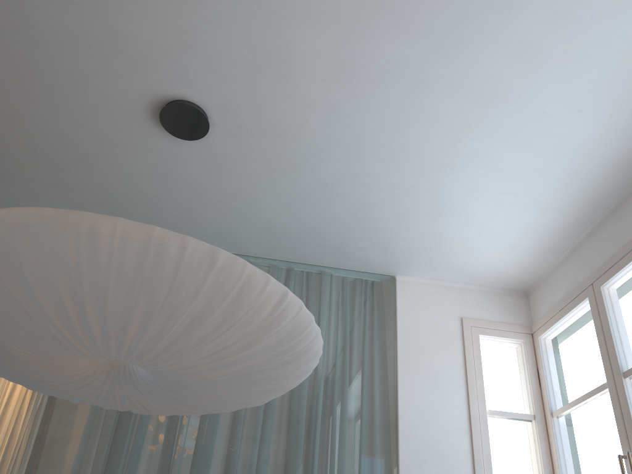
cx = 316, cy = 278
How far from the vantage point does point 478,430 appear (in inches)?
129

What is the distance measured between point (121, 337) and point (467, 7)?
68.3 inches

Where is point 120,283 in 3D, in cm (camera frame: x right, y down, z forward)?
(-53, 2, 148)

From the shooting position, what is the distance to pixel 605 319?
2.94 metres

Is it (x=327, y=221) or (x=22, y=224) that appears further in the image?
(x=327, y=221)

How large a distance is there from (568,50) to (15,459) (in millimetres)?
3230

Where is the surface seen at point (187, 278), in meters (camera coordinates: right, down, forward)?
(-0.35, 0.00, 1.50)

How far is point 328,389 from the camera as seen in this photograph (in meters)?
3.27

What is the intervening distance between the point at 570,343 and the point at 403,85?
28.5 metres

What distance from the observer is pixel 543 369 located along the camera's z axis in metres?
3.50

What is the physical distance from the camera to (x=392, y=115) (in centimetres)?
256

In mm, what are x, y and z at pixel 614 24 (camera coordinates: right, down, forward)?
(1150, -975, 2103)

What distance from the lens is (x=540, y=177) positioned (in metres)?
2.84

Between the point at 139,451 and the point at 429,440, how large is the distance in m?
1.64

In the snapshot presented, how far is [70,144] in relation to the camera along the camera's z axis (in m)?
2.86

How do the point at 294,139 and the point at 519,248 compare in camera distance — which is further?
the point at 519,248

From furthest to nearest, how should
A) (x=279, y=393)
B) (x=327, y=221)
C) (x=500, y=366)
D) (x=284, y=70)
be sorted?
(x=500, y=366) → (x=327, y=221) → (x=284, y=70) → (x=279, y=393)

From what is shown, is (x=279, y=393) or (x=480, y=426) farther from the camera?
(x=480, y=426)

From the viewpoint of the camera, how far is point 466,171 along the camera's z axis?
284 cm

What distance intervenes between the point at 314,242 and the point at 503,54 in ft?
5.30

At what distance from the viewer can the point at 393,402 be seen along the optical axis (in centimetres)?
329

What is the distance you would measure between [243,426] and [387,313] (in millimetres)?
1190

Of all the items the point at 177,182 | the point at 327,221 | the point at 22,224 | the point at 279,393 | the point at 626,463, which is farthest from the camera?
the point at 327,221
